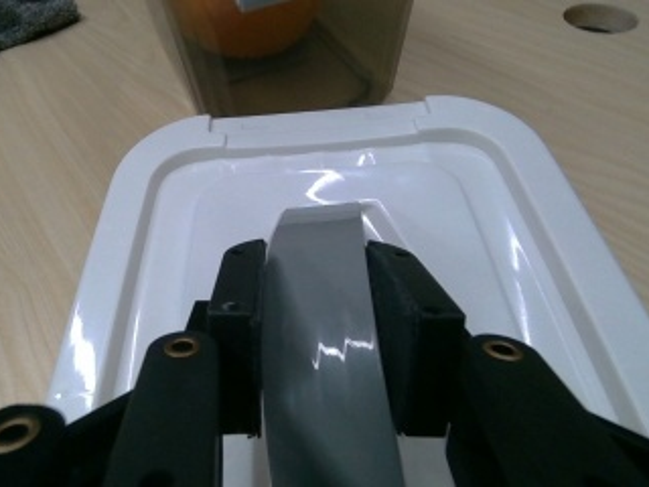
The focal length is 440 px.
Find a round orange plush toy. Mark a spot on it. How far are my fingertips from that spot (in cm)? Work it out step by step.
Where the fingertips would meet: at (306, 269), depth ≈ 11.2 cm
Round orange plush toy: at (234, 33), depth ≈ 21.1 cm
Ahead = object depth − fingertip depth = 21.1 − 11.2 = 9.9 cm
Right of the fingertips ≈ -2.7 cm
Down from the fingertips ≈ -10.7 cm
Straight-line distance = √(ahead² + right² + down²) = √(9.9² + (-2.7)² + (-10.7)²) = 14.8 cm
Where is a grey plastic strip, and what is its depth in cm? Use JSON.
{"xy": [327, 412], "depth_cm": 6.9}
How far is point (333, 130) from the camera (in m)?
0.175
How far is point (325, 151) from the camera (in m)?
0.173
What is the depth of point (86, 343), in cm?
11.2
